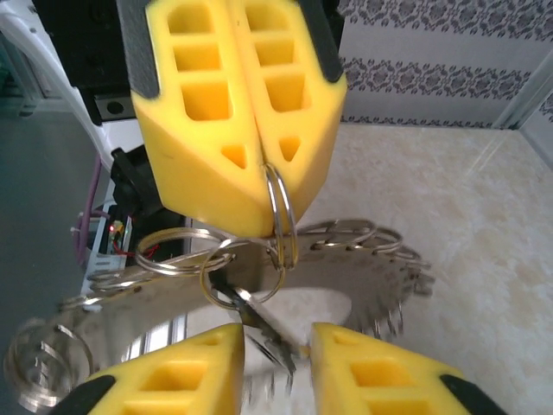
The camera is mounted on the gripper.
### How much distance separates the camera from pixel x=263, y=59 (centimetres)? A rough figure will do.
It's 8 centimetres away.

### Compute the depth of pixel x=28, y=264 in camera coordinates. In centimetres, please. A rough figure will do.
Close to 42 centimetres.

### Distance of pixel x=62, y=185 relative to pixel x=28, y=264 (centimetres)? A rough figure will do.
I get 13 centimetres.

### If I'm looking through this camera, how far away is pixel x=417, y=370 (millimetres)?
It's 66 millimetres away.

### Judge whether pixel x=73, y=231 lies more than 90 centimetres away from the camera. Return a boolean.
False

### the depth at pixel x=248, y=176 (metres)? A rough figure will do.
About 0.07 metres from the camera.

